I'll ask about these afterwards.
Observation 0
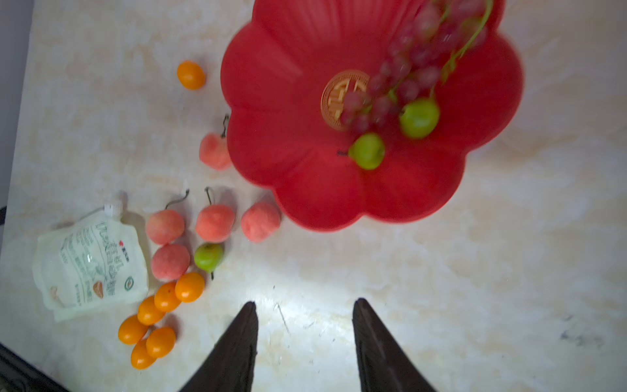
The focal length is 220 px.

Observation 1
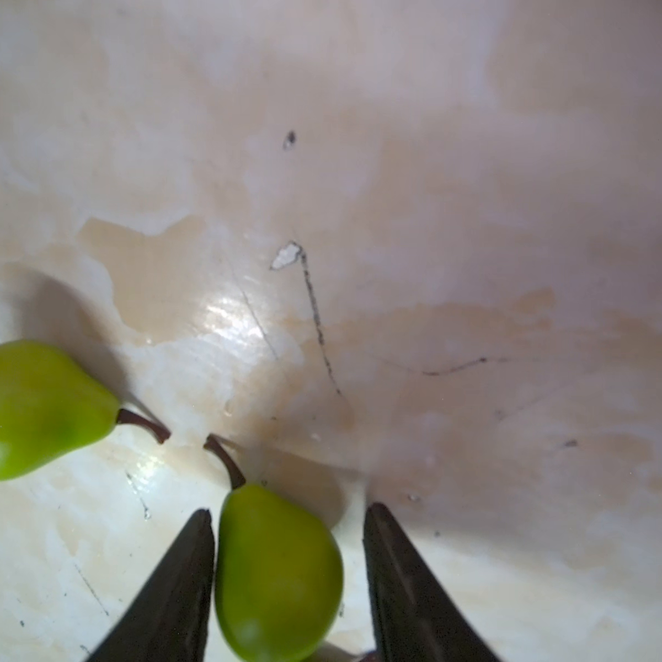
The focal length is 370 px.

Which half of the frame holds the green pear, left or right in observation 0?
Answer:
left
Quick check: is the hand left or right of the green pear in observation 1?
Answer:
right
